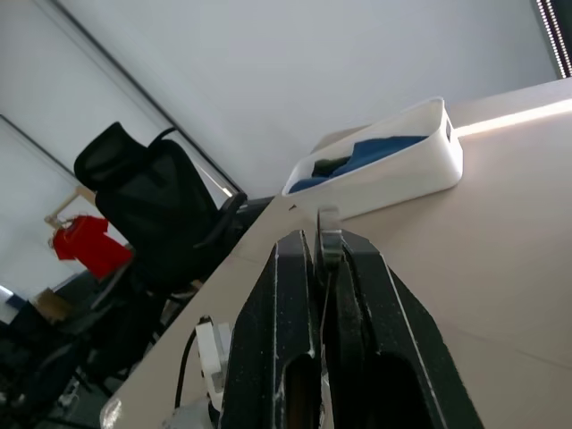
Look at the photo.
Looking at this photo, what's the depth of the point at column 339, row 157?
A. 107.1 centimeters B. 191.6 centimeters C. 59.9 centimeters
C. 59.9 centimeters
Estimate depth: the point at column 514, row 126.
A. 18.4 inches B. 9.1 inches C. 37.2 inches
A. 18.4 inches
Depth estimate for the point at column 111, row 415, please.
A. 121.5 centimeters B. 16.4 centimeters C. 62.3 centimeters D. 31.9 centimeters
C. 62.3 centimeters
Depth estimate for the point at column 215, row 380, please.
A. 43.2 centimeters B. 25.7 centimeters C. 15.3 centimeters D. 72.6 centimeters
B. 25.7 centimeters
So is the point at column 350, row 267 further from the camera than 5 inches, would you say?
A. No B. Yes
A. No
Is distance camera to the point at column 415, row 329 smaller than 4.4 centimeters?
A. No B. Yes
A. No
